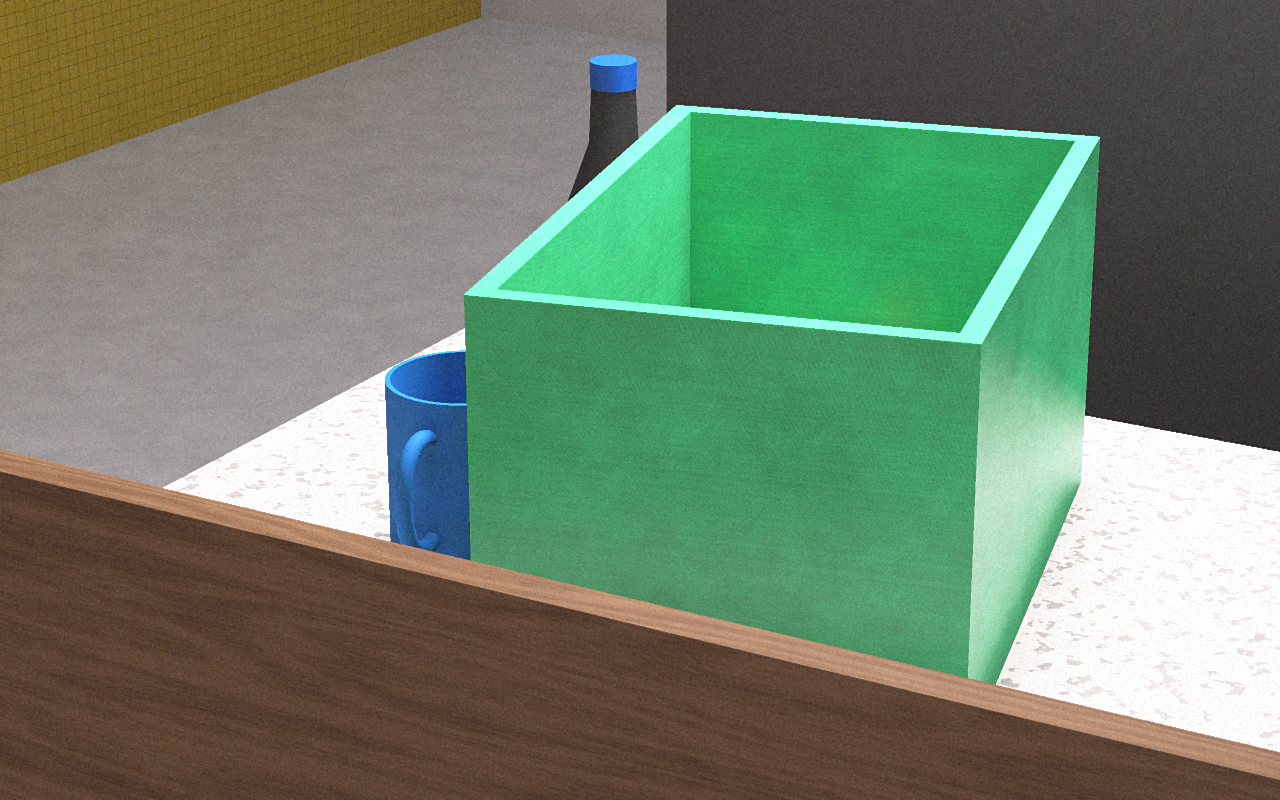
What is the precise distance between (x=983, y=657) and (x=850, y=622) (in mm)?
81

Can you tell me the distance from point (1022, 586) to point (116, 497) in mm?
561

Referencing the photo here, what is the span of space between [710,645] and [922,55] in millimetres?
1138

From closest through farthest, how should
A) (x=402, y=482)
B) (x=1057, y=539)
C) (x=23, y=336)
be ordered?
1. (x=402, y=482)
2. (x=1057, y=539)
3. (x=23, y=336)

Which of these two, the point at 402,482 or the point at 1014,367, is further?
the point at 402,482

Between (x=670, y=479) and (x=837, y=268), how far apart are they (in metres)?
0.37

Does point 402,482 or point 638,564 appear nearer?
point 638,564

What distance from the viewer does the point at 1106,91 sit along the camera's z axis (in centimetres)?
210.3

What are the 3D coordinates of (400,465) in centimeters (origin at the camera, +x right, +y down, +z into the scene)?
(-13.2, 3.6, 159.8)

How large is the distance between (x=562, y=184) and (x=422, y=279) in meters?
0.53

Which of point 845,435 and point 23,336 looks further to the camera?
point 23,336

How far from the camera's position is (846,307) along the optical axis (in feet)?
5.86

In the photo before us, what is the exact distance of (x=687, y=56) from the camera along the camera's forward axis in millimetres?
2270

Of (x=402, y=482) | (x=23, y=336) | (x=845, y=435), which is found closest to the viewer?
(x=845, y=435)

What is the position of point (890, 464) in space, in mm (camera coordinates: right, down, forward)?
(121, 31, 1409)

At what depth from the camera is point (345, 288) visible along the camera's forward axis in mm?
4280

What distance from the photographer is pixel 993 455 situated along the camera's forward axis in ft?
4.74

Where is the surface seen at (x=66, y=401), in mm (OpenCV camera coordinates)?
(-758, 2, 3843)

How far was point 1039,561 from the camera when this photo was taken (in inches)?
64.80

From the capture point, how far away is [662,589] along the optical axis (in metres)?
1.47

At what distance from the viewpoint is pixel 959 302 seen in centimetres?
176.2

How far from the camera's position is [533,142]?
16.475ft

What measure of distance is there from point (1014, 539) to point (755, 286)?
0.32 m
